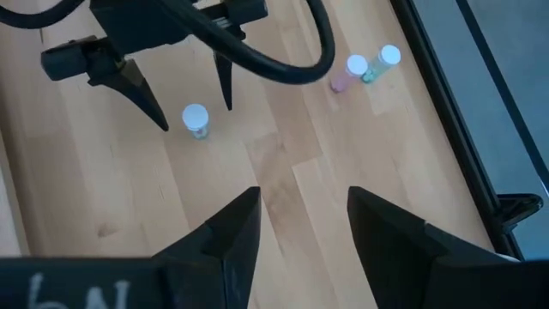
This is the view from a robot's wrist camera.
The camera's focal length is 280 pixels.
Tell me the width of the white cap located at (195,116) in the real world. Approximately 1.0 inches
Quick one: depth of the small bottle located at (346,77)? Approximately 13.6 inches
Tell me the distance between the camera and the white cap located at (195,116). Approximately 11.2 inches
